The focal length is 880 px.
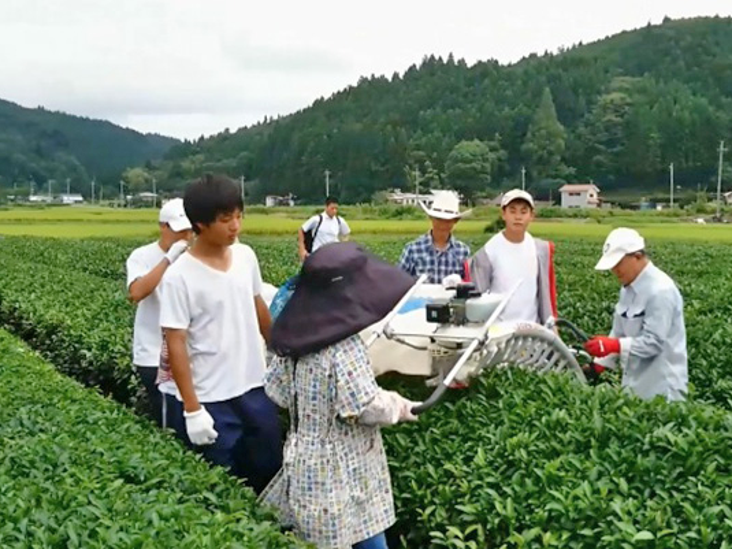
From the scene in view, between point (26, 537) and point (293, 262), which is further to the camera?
point (293, 262)

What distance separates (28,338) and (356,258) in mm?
7239

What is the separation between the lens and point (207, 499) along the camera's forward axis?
141 inches

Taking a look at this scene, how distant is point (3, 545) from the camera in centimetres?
286

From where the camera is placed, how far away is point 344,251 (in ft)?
11.6

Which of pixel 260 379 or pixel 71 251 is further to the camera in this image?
pixel 71 251

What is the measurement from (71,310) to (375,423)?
6767 mm

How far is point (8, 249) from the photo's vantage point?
75.8 feet

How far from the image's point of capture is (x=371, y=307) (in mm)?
3496

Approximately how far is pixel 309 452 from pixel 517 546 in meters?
0.88

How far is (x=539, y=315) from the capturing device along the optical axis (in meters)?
5.87

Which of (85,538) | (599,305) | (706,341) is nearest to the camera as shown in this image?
(85,538)

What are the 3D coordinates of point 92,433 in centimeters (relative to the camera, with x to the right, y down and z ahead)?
(-130, 76, 423)

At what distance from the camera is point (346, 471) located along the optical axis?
11.5ft

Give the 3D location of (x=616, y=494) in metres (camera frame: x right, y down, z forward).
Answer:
(0.96, 0.84, 3.36)

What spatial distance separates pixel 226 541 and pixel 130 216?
172 feet

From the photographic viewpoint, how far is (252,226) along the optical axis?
1552 inches

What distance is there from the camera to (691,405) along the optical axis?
403cm

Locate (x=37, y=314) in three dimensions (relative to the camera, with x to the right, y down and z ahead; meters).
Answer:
(-3.51, 0.42, 9.52)

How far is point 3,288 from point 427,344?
29.3ft

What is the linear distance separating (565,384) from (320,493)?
1.63m

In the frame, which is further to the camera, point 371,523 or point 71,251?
point 71,251

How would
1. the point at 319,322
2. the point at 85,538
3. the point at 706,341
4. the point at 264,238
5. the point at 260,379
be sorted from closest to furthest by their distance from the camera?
the point at 85,538
the point at 319,322
the point at 260,379
the point at 706,341
the point at 264,238
